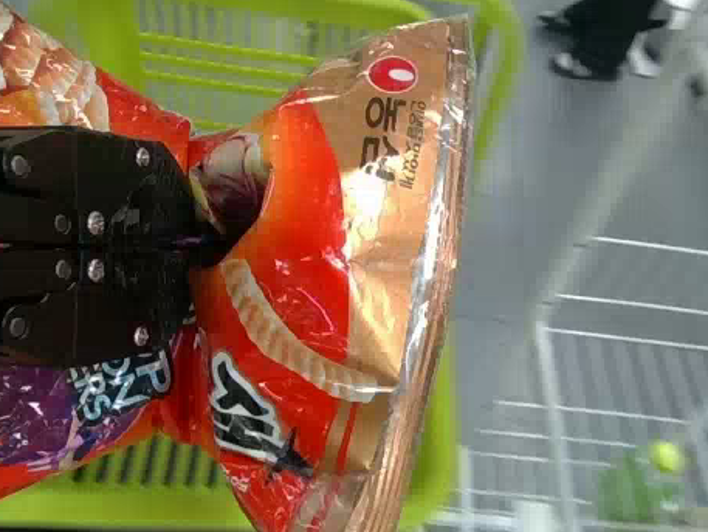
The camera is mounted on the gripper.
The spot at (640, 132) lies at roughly 0.400 m from the camera.
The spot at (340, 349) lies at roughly 0.135 m from the camera.
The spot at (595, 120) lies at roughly 1.958 m from the camera.
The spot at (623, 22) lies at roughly 1.961 m from the camera.
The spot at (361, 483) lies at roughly 0.133 m from the camera.
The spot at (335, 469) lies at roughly 0.136 m from the camera.
